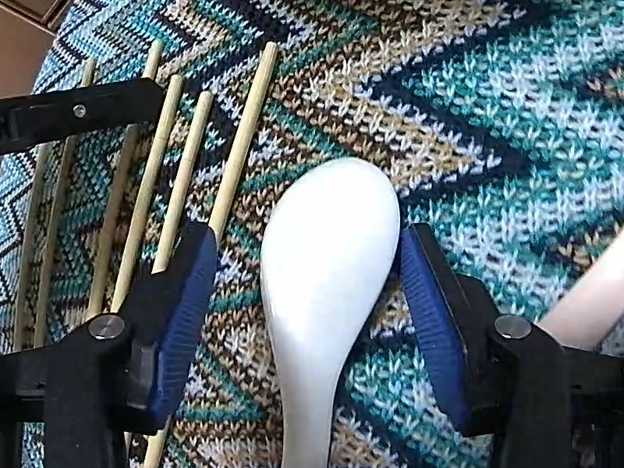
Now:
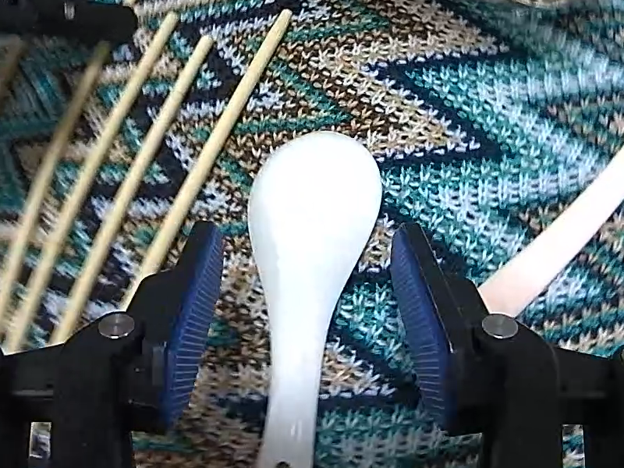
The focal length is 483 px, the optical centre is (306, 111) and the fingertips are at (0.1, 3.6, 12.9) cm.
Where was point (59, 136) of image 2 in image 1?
[107, 220]
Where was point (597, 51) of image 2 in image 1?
out of view
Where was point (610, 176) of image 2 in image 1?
out of view
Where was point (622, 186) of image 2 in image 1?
out of view
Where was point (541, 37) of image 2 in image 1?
out of view
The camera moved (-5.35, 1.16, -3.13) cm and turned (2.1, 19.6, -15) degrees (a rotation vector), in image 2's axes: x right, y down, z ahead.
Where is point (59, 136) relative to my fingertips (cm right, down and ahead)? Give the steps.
In image 1: (107, 220)
Lens distortion: large, but it mostly cancels out here
Without the rotation = (107, 220) rotated by (-2.1, -19.6, 15) degrees = (-163, 174)
Parallax in x = -163 - 59 = -222 px
Pixels from centre = -163 - 306 = -469 px
Depth = (focal length · move right - pixels from centre · move ahead) / parallax = (483 · (-5.35) - (-469) · (-3.13)) / (-222) = (-2584.05 - 1467.97) / (-222) = -4052.02 / (-222) = 18.3 cm
Right of the camera ≈ -10.4 cm
Down from the camera ≈ 1.0 cm
Offset = (right, down, depth) - fingertips = (-10.4, 1.0, 18.3) - (0.1, 3.6, 12.9) = (-10.5, -2.6, 5.4) cm
Would closing now pinch that exact spot? no
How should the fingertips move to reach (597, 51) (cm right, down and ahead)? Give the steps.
In image 1: out of view, so can't triangulate
Depth by eye ≈ 15.7 cm
Right of the camera ≈ 11.0 cm
Down from the camera ≈ -2.3 cm
Offset = (right, down, depth) - fingertips = (11.0, -2.3, 15.7) - (0.1, 3.6, 12.9) = (10.9, -5.9, 2.8) cm
Would closing now pinch that exact spot? no
